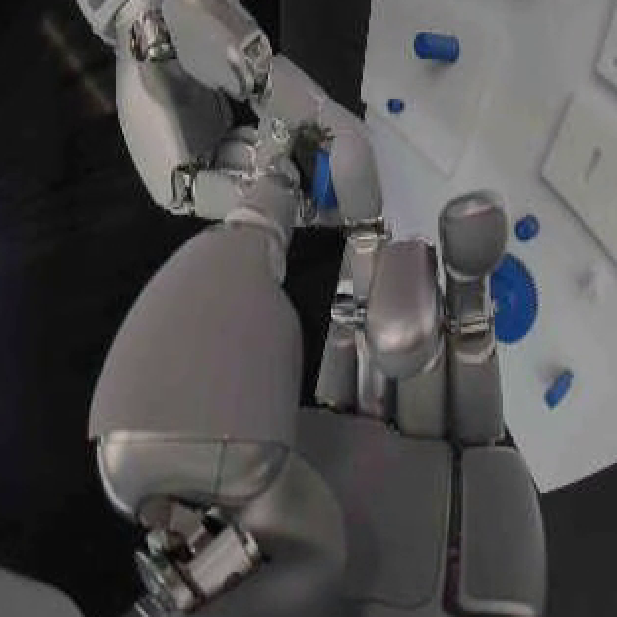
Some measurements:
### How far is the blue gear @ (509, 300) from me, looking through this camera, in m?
0.169 meters

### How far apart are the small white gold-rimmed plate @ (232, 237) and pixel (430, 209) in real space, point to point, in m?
I can't answer that: there isn't a small white gold-rimmed plate in the photo.

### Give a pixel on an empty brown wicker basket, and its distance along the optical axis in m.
This photo doesn't show any empty brown wicker basket.

